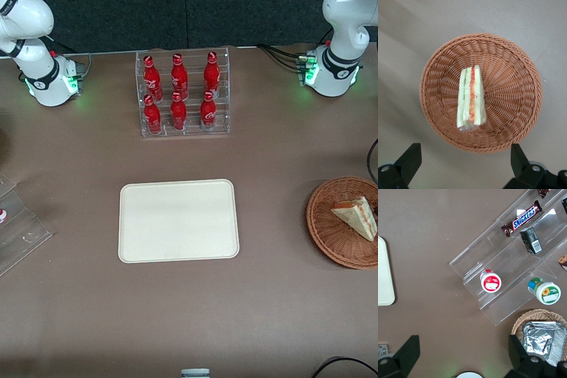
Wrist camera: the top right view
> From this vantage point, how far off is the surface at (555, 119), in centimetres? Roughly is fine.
about 39 cm
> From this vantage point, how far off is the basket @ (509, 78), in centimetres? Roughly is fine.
about 38 cm
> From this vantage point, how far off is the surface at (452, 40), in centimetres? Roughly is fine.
about 34 cm
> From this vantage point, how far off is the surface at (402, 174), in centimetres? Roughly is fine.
about 11 cm
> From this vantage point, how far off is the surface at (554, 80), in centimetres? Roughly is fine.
about 37 cm
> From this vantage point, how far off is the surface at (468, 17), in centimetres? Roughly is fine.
about 38 cm
